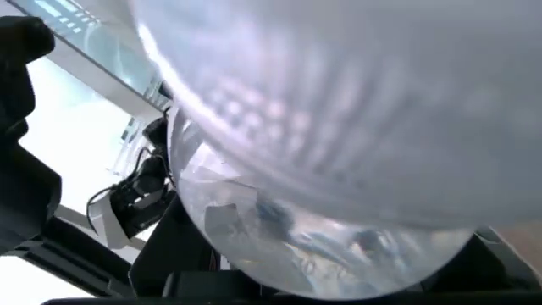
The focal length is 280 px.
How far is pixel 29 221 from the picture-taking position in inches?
9.46

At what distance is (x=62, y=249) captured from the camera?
270 mm

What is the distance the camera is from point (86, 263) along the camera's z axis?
286mm

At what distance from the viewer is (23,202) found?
234 millimetres

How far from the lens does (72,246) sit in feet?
0.907

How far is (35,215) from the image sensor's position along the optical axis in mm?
243

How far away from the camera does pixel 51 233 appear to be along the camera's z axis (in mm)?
262

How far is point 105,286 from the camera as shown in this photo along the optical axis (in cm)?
30.7
